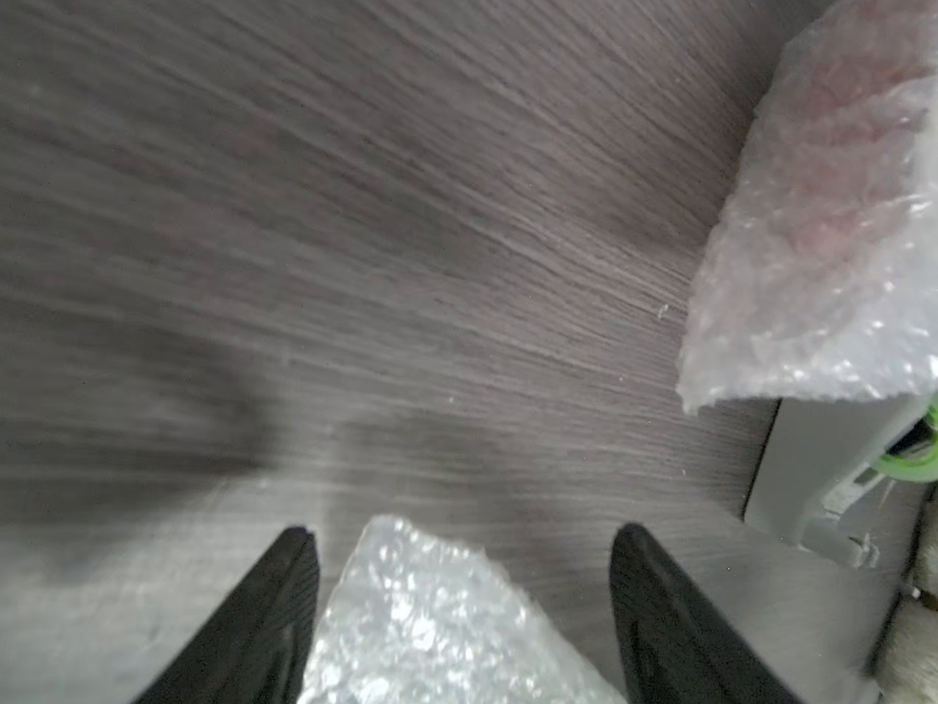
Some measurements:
* **gap fingertips the green tape roll:** 0.25 m.
